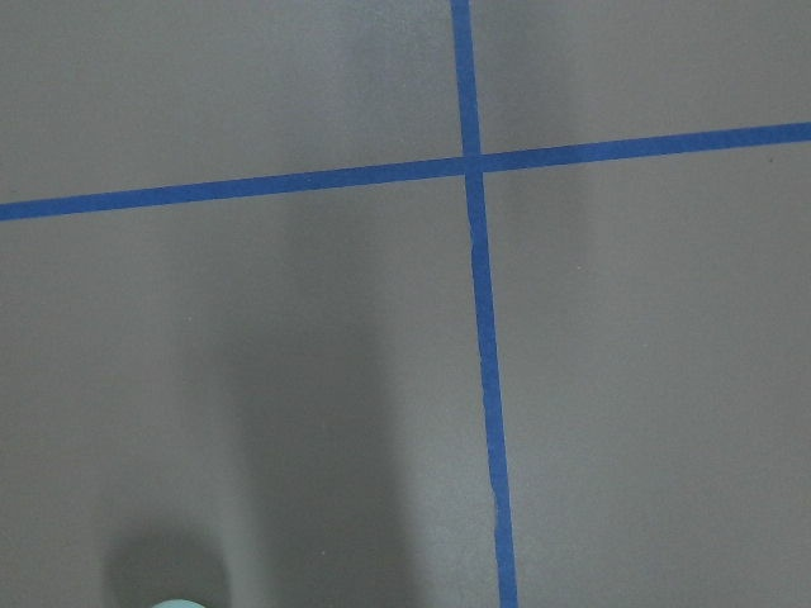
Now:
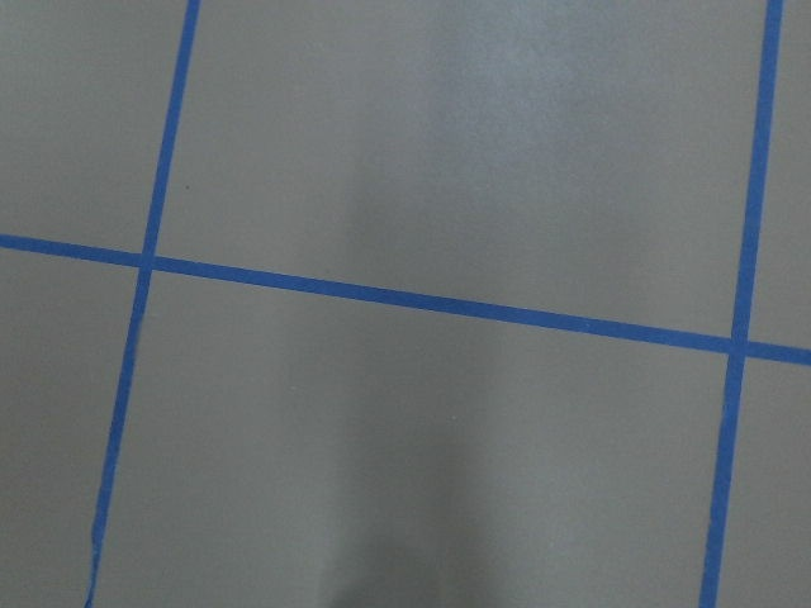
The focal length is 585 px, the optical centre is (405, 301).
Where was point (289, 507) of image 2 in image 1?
[41, 463]
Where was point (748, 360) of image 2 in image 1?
[488, 176]
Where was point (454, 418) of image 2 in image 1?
[192, 321]
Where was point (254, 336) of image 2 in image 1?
out of view
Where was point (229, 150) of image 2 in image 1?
out of view
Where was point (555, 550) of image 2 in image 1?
[332, 434]
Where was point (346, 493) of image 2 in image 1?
[98, 432]
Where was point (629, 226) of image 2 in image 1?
[330, 56]
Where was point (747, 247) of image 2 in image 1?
[462, 49]
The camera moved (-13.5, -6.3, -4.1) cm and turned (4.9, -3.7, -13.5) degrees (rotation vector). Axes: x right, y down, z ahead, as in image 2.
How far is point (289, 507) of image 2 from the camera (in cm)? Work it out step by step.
Match in image 1: (41, 463)
Lens distortion: small
Without the rotation = (41, 463) rotated by (-4.9, 3.7, 13.5) degrees = (52, 426)
Parallax in x = 52 − 289 = -237 px
Pixels from centre = 52 − 405 = -353 px
Depth = (focal length × move right − pixels from centre × move ahead) ÷ parallax = (585 × (-13.5) − (-353) × (-4.1)) ÷ (-237) = (-7897.5 − 1447.3) ÷ (-237) = -9344.8 ÷ (-237) = 39.4 cm
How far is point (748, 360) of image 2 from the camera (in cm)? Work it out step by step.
Match in image 1: (488, 176)
Lens distortion: small
Without the rotation = (488, 176) rotated by (-4.9, 3.7, 13.5) degrees = (546, 253)
Parallax in x = 546 − 748 = -202 px
Pixels from centre = 546 − 405 = 141 px
Depth = (focal length × move right − pixels from centre × move ahead) ÷ parallax = (585 × (-13.5) − 141 × (-4.1)) ÷ (-202) = (-7897.5 − (-578.1)) ÷ (-202) = -7319.4 ÷ (-202) = 36.2 cm
